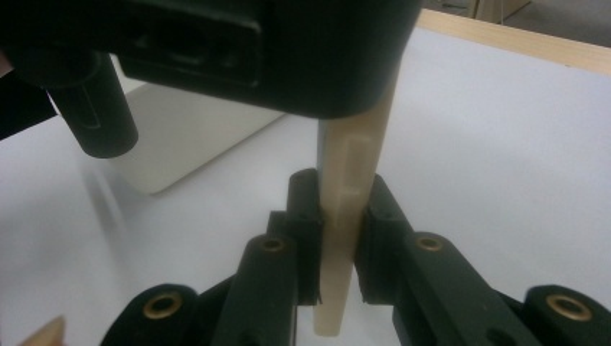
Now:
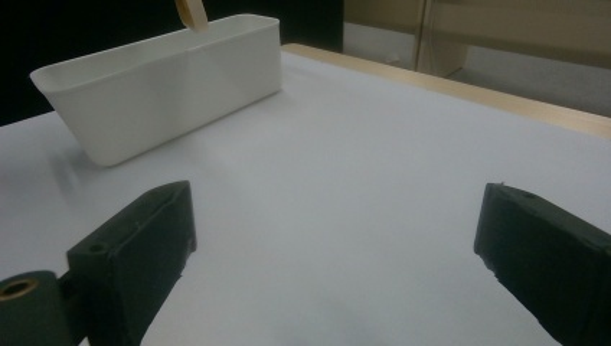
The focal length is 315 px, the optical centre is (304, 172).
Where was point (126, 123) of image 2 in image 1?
[171, 142]
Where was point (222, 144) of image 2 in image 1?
[293, 161]
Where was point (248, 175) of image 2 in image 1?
hidden
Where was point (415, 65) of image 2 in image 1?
[476, 4]
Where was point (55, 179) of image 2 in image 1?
[94, 211]
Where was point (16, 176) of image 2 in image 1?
[51, 205]
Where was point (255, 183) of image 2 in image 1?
hidden
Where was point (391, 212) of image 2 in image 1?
hidden
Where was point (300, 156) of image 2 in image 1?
[405, 184]
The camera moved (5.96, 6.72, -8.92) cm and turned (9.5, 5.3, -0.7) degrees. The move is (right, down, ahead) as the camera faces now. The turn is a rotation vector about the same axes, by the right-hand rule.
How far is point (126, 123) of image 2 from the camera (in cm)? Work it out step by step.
Same point in image 1: (171, 142)
Lens distortion: small
With the camera's turn undone = (171, 142) rotated by (-9.5, -5.3, 0.7) degrees = (136, 192)
Disparity in y = 192 − 123 = 69 px
Pixels from centre = 192 − 172 = 20 px
Depth = (focal length × move down − pixels from centre × move ahead) ÷ disparity = (315 × 6.72 − 20 × (-8.92)) ÷ 69 = (2116.8 − (-178.4)) ÷ 69 = 2295.2 ÷ 69 = 33.3 cm
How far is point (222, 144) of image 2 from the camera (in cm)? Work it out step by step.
Same point in image 1: (293, 161)
Lens distortion: small
With the camera's turn undone = (293, 161) rotated by (-9.5, -5.3, 0.7) degrees = (263, 213)
Disparity in y = 213 − 144 = 69 px
Pixels from centre = 213 − 172 = 41 px
Depth = (focal length × move down − pixels from centre × move ahead) ÷ disparity = (315 × 6.72 − 41 × (-8.92)) ÷ 69 = (2116.8 − (-365.72)) ÷ 69 = 2482.52 ÷ 69 = 36.0 cm
